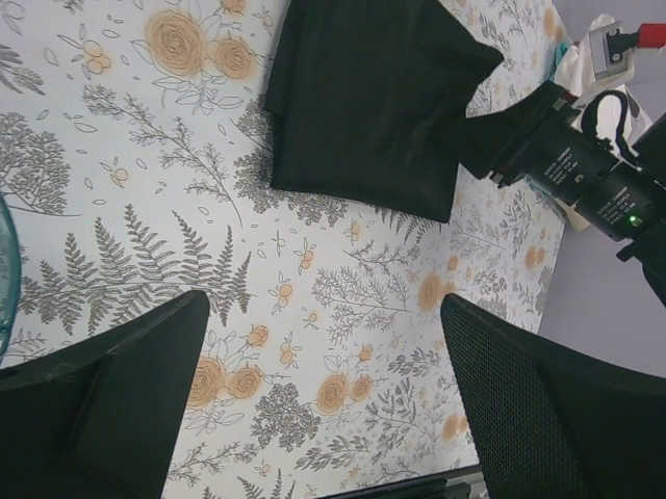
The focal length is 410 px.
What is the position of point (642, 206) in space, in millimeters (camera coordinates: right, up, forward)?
(261, 39, 331)

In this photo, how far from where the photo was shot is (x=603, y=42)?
326 mm

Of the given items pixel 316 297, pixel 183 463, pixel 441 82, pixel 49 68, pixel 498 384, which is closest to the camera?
pixel 498 384

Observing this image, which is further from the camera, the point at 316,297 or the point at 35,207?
the point at 316,297

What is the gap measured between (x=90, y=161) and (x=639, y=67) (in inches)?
35.00

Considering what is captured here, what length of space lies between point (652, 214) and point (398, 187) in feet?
0.68

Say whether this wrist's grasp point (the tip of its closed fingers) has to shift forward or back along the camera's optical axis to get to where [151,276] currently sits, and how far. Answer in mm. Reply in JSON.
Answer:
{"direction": "forward", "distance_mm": 122}

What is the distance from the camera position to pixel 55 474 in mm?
70

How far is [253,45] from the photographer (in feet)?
0.97

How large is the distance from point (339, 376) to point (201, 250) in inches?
7.81

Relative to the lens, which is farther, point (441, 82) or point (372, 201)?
point (441, 82)

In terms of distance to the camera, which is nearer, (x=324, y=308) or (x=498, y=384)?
(x=498, y=384)

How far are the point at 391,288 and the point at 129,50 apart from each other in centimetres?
31.7

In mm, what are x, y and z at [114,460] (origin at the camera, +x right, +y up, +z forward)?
(-46, -45, 88)

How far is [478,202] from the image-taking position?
1.744 ft

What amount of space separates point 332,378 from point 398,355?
0.10 m

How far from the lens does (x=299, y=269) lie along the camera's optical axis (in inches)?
13.92

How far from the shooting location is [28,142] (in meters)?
0.22

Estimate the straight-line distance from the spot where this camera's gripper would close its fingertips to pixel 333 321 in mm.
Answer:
245

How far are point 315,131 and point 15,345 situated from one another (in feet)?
0.78

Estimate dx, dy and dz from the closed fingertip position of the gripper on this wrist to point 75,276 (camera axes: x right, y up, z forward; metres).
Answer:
(-0.148, 0.004, 0.093)

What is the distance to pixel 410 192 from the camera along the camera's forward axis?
0.39 m

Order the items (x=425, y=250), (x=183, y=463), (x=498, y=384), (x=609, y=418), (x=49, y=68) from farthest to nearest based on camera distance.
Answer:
1. (x=425, y=250)
2. (x=183, y=463)
3. (x=49, y=68)
4. (x=498, y=384)
5. (x=609, y=418)

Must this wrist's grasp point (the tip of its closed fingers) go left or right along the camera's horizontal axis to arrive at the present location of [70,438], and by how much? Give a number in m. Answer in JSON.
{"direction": "left", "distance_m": 0.045}

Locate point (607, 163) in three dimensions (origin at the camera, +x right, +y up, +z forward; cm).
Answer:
(23.9, 7.6, 34.2)

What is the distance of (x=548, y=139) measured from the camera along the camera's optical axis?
0.35 metres

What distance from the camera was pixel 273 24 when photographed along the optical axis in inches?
11.97
